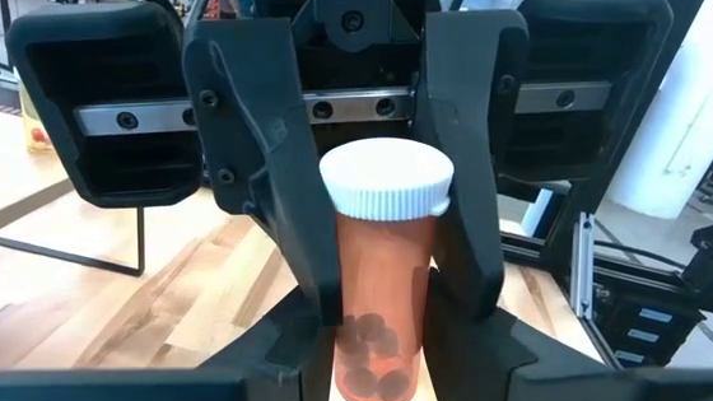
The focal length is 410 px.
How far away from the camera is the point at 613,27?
0.130 m

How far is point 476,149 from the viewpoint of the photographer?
0.293 feet

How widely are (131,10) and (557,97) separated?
133 millimetres

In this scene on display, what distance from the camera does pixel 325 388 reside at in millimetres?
81

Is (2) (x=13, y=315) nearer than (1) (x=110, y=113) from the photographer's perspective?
No

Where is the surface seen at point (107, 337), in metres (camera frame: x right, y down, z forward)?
(-0.213, 0.118, 0.338)

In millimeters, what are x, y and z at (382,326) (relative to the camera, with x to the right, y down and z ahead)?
(5, 25, 83)

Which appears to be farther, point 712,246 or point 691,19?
point 712,246

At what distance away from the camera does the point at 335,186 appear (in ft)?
0.247

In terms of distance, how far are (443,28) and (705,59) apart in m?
3.887

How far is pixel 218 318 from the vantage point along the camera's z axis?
0.391 m

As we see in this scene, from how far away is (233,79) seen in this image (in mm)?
99

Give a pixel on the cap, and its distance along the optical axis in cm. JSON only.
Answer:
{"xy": [387, 186], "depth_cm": 6.9}

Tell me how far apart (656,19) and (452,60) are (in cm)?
6.8

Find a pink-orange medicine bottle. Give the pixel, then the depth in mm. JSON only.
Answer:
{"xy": [377, 297], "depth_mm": 80}

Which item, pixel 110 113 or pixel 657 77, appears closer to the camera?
pixel 110 113

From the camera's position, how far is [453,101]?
0.101 metres

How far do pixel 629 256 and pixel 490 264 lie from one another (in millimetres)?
772

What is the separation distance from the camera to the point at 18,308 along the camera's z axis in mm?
344
